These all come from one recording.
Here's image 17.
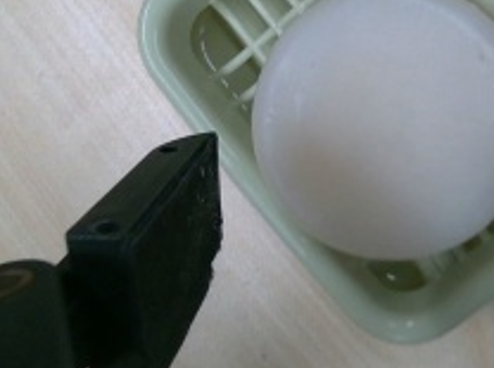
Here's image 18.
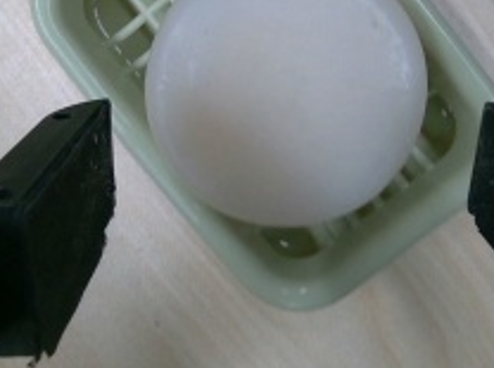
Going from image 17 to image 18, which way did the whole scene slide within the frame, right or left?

left

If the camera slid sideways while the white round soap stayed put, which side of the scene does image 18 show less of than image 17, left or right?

left

